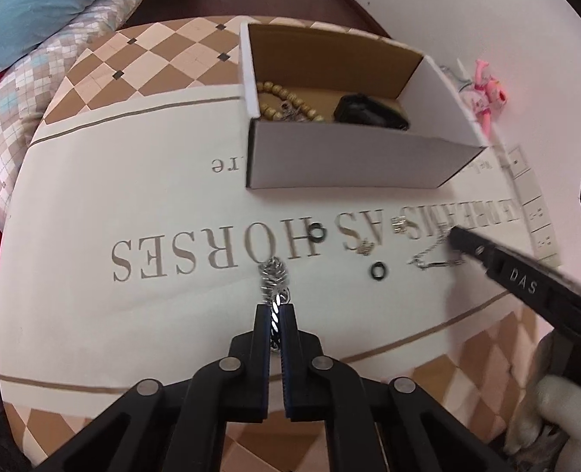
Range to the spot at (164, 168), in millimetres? I'd estimate 179 mm.
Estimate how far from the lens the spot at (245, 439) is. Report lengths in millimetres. About 129 mm from the camera.
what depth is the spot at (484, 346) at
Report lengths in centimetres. I'd estimate 18.2 cm.
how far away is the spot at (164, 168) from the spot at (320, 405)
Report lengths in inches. Best guess: 7.2 in.
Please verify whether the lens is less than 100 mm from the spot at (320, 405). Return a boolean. true
